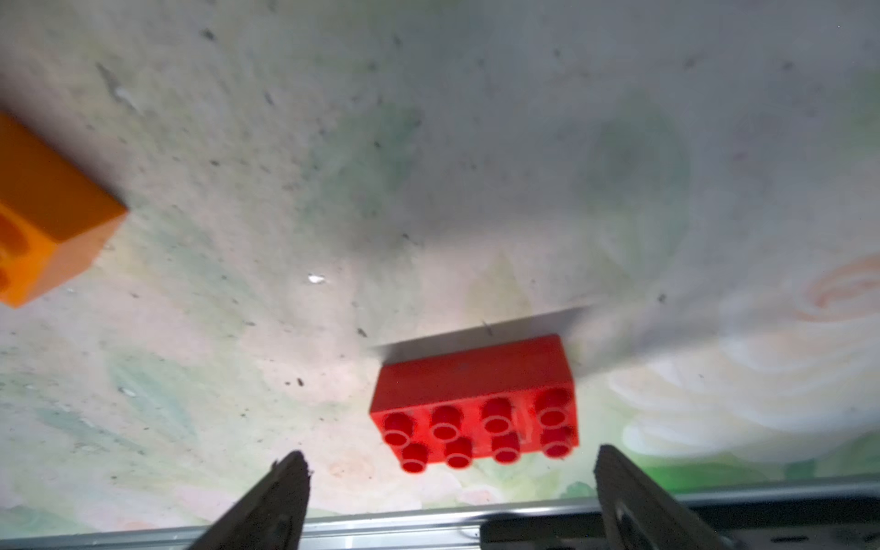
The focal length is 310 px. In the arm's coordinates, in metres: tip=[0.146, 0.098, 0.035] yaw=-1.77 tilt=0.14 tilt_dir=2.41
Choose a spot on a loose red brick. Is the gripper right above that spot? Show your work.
Loose red brick: at (476, 405)
Where the gripper would land: (447, 445)
Error right in the picture ≈ 0.008 m
Error up in the picture ≈ 0.014 m
Picture right, in the arm's axes = (cos(yaw), sin(yaw)) = (cos(-1.77), sin(-1.77)) = (-0.198, -0.980)
Picture up, in the arm's axes = (-sin(yaw), cos(yaw)) = (0.980, -0.198)
Move = error right · picture right + error up · picture up = 0.008 · (-0.198, -0.980) + 0.014 · (0.980, -0.198) = (0.012, -0.011) m
New position = tip + move = (0.146, 0.098) + (0.012, -0.011) = (0.158, 0.087) m
Length of the move = √(0.012² + (-0.011)²) = 0.016 m
Lined up (within 0.02 m)? 0.016 < 0.02, so yes
